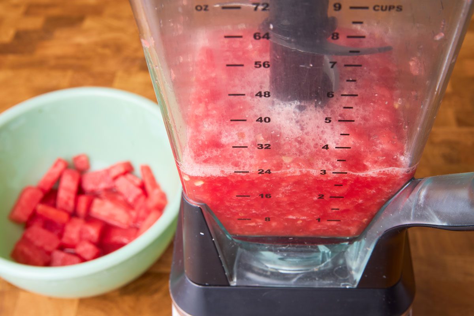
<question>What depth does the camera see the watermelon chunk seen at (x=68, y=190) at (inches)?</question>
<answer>22</answer>
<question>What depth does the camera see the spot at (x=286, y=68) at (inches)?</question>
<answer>13</answer>
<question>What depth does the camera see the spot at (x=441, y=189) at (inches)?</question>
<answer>14</answer>
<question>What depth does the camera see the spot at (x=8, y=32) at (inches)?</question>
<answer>27</answer>
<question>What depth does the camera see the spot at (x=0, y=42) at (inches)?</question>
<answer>27</answer>
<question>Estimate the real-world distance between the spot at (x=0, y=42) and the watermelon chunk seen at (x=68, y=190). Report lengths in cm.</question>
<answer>22</answer>
